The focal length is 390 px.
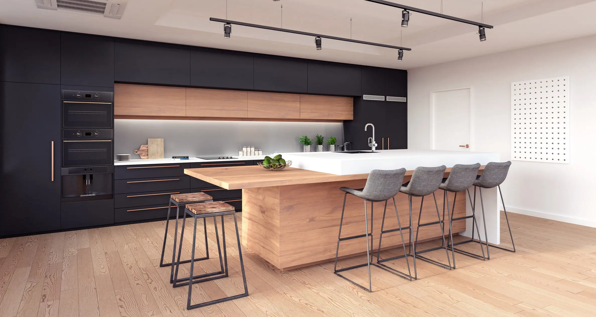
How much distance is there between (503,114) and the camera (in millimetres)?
6117

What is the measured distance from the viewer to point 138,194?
206 inches

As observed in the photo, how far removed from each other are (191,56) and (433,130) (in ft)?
14.9

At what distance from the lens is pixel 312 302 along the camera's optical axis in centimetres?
281

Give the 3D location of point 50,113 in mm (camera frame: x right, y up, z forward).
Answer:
(-2999, 543, 4684)

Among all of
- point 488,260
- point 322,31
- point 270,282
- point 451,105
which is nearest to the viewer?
point 270,282

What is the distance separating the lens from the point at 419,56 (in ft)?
20.9

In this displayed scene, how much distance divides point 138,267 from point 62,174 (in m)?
2.06

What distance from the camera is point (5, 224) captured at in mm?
4500

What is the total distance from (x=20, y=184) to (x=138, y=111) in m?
1.67

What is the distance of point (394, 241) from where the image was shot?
4.04 metres

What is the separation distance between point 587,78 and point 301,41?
3893mm

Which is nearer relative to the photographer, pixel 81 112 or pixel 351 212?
pixel 351 212

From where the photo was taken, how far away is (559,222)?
5.42 metres

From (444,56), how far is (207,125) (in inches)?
162

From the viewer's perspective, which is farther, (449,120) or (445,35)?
(449,120)

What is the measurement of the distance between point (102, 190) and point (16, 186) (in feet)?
3.02

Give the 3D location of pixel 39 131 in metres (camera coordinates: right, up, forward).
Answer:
(-3.10, 0.32, 4.64)

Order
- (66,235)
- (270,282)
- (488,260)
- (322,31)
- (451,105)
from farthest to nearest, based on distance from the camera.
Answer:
(451,105) → (322,31) → (66,235) → (488,260) → (270,282)

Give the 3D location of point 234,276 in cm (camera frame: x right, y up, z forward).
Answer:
(-54, -101, 332)

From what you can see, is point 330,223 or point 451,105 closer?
point 330,223

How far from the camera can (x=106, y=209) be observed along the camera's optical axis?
5.03 m

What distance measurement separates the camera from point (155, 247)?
13.7ft
